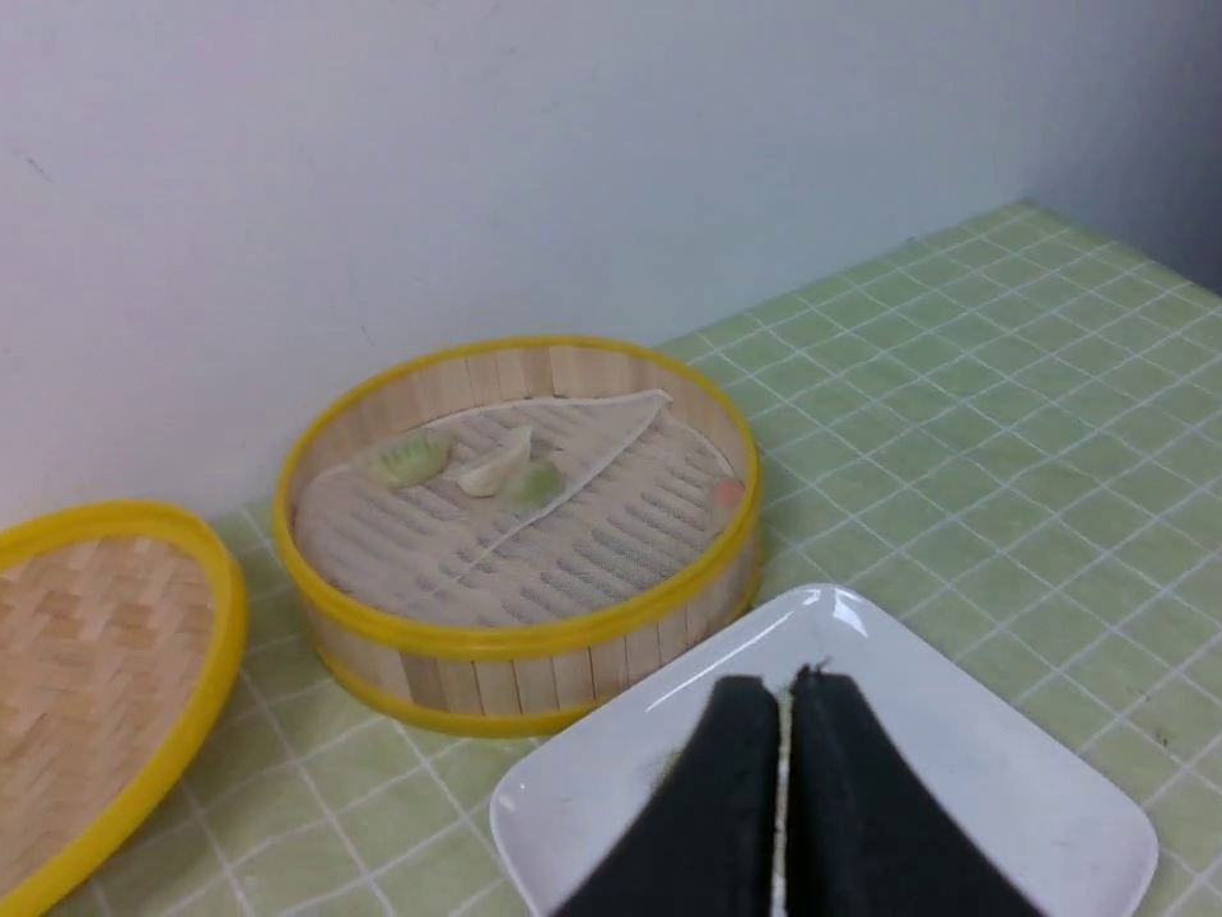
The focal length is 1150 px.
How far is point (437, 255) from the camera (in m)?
0.704
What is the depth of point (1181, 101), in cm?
113.2
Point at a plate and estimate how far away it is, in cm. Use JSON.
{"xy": [1063, 832], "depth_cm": 52.9}
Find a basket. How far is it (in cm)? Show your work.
Position in the image: (463, 679)
Endpoints: (305, 613), (754, 443)
Span in the image = √((754 - 305)² + (613 - 443)²) = 480 px
Real span ≈ 25.0 cm
Distance from the camera = focal length × real span / span in the image = 1150 × 25.0 / 480 = 59.9 cm
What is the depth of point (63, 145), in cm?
54.8
